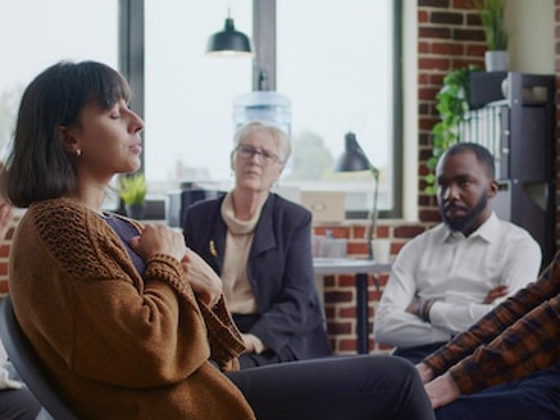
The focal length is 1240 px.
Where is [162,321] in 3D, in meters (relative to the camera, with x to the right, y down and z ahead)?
(-0.19, 0.18, 2.03)

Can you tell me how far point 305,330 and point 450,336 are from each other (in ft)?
1.46

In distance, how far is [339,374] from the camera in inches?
86.9

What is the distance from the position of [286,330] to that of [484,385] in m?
1.18

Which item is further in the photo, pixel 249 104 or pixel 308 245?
pixel 249 104

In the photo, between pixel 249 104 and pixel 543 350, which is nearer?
pixel 543 350

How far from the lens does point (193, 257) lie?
2307 millimetres

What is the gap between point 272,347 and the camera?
3.70 metres

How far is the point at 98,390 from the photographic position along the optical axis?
2061 mm

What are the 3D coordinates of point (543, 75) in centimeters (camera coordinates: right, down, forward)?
(121, -62, 563)

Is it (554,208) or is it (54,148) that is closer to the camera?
(54,148)

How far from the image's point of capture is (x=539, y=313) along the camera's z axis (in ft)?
8.65

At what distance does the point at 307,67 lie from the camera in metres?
6.59

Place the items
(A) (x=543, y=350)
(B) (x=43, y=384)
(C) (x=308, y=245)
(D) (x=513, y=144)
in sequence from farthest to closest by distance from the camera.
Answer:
(D) (x=513, y=144) > (C) (x=308, y=245) > (A) (x=543, y=350) > (B) (x=43, y=384)

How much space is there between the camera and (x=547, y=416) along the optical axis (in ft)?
8.62

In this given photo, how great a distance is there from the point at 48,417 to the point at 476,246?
2047 millimetres

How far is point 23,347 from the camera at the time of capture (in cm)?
212

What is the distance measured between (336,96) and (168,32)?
0.96 m

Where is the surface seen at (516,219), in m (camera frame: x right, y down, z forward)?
(1.09, 0.04, 5.64)

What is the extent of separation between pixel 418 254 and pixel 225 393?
2.00 m

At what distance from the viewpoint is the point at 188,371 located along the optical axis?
2068 millimetres

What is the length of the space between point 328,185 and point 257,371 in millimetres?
4399

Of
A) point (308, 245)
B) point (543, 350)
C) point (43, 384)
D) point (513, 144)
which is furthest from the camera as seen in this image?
point (513, 144)
